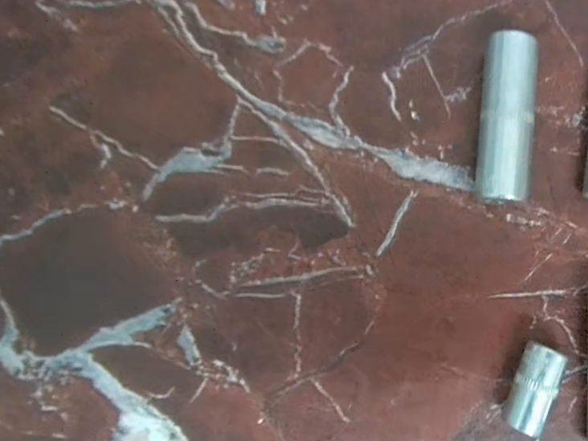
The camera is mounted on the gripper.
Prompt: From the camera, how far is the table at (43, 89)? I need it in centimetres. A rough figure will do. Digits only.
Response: 20

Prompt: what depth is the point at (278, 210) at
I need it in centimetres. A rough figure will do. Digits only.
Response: 18

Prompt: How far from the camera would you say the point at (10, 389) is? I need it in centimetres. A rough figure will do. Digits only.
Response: 19

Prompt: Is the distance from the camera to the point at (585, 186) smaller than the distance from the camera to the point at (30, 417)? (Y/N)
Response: Y

